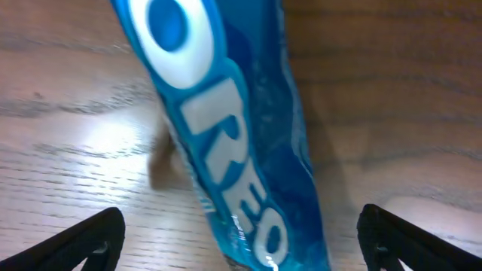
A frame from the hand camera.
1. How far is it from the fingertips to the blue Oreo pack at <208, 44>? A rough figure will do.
0.07m.
